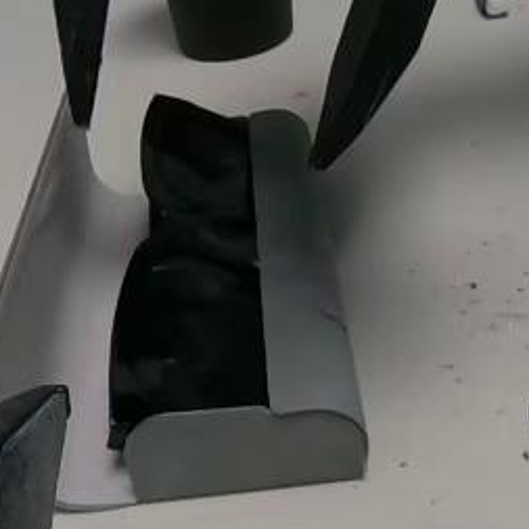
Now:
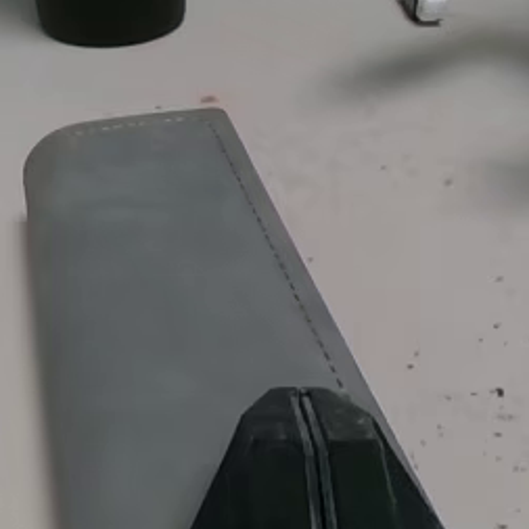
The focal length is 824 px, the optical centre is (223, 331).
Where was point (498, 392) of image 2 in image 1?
[472, 285]
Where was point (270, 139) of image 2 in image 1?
hidden
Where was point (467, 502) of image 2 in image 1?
[429, 352]
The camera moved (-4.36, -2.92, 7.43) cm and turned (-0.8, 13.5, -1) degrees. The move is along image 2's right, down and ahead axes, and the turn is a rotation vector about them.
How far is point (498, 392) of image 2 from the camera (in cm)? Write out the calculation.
In image 1: (472, 285)
Lens distortion: small
Without the rotation = (472, 285) rotated by (0.8, -13.5, 1) degrees = (272, 278)
Parallax in x = 272 - 498 = -226 px
Pixels from centre = 272 - 223 = 49 px
Depth = (focal length * move right - pixels from centre * move ahead) / parallax = (824 * (-4.36) - 49 * 7.43) / (-226) = (-3592.64 - 364.07) / (-226) = -3956.71 / (-226) = 17.5 cm
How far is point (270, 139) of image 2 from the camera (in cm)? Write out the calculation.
In image 1: hidden, so can't triangulate
Depth: about 25.9 cm
